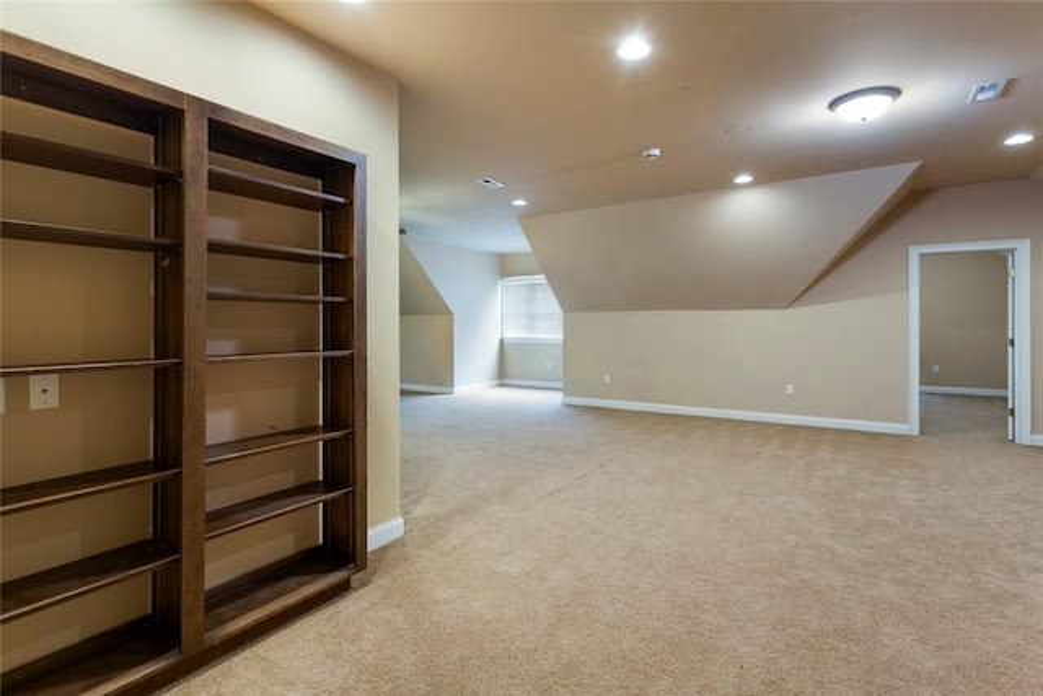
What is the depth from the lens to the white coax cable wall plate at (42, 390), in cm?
162.5
